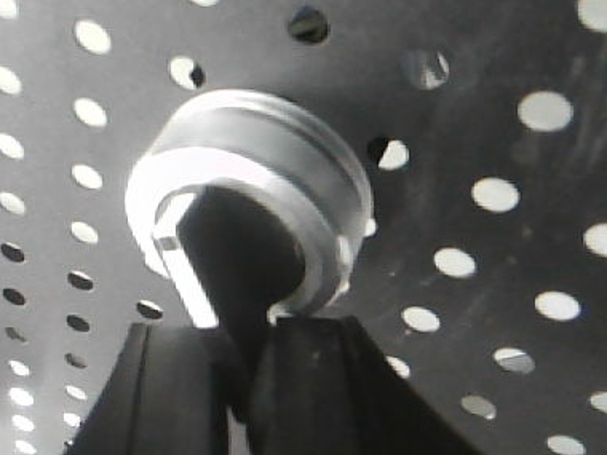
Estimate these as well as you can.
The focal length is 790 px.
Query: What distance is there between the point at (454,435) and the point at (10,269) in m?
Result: Around 0.124 m
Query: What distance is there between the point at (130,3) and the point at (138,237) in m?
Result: Around 0.038 m
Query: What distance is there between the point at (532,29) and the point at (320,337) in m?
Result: Around 0.051 m
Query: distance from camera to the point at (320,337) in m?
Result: Around 0.102 m
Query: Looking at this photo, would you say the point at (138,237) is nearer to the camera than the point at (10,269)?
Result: Yes
